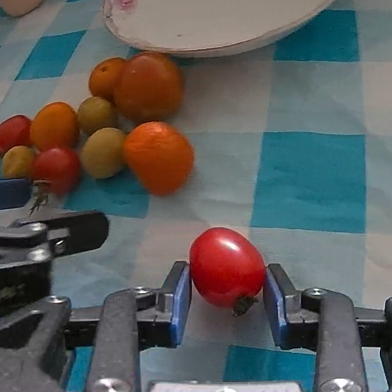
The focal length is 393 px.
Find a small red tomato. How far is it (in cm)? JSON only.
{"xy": [227, 267], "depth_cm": 13.1}
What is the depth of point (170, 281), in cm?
11.9
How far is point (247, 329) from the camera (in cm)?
16.3
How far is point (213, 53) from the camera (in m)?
0.215
